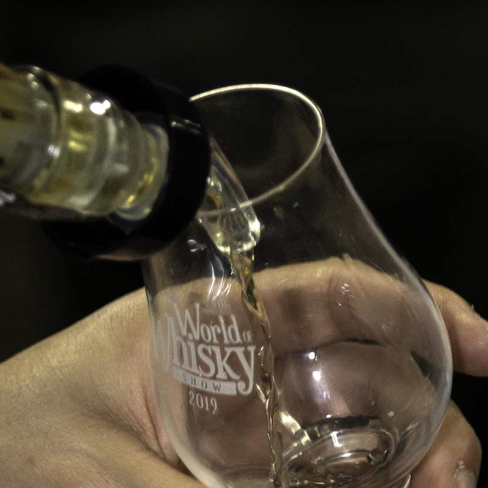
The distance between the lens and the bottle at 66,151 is 256 mm.
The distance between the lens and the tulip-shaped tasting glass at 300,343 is 341 mm.
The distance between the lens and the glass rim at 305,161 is 315 mm.
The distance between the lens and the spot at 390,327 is 333 mm.
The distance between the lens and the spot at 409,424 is 337 mm.
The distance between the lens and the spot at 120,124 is 264 mm.
